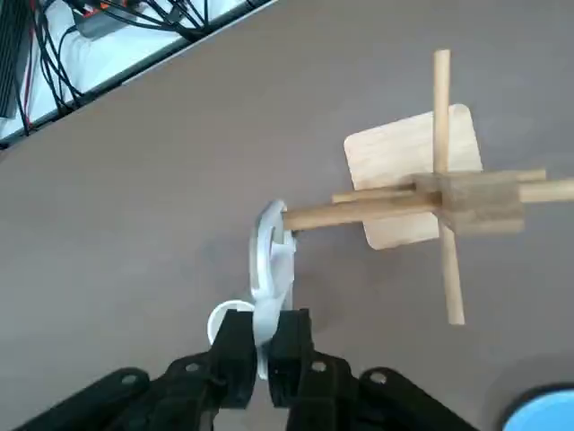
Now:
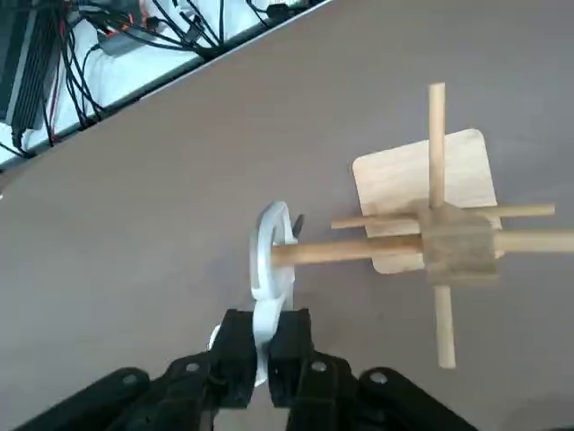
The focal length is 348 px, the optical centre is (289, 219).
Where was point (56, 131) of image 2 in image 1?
[31, 120]
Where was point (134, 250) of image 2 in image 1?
[124, 240]
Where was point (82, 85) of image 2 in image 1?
[59, 70]
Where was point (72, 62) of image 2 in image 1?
[47, 44]
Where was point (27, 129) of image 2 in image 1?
[1, 118]
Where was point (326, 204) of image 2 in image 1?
[319, 183]
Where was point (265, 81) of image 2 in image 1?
[253, 61]
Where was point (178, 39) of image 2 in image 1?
[161, 20]
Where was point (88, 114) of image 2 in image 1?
[66, 101]
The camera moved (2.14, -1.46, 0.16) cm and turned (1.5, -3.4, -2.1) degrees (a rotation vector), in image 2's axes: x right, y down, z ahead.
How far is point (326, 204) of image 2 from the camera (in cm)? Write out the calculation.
Same point in image 1: (319, 183)
Lens distortion: small
Without the rotation = (319, 183) rotated by (-1.5, 3.4, 2.1) degrees = (341, 193)
Parallax in x = 341 - 326 = 15 px
Pixels from centre = 341 - 289 = 52 px
Depth = (focal length * move right - pixels from centre * move ahead) / parallax = (348 * 2.14 - 52 * 0.16) / 15 = (744.72 - 8.32) / 15 = 736.4 / 15 = 49.1 cm
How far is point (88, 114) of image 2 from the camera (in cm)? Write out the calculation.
Same point in image 1: (66, 101)
Lens distortion: small
Without the rotation = (66, 101) rotated by (-1.5, 3.4, 2.1) degrees = (100, 108)
Parallax in x = 100 - 88 = 12 px
Pixels from centre = 100 - 289 = -189 px
Depth = (focal length * move right - pixels from centre * move ahead) / parallax = (348 * 2.14 - (-189) * 0.16) / 12 = (744.72 - (-30.24)) / 12 = 774.96 / 12 = 64.6 cm
